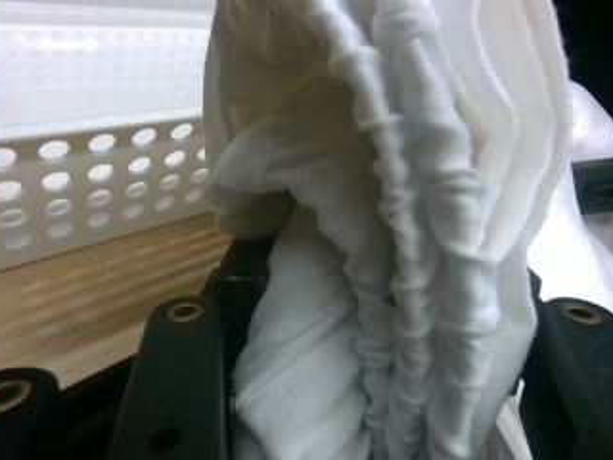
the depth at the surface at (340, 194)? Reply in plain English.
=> Estimated at 7.0 centimeters.
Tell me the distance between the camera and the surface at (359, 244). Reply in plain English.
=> The depth is 6.8 centimeters.
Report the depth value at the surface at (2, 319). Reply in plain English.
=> It's about 16.4 centimeters away.
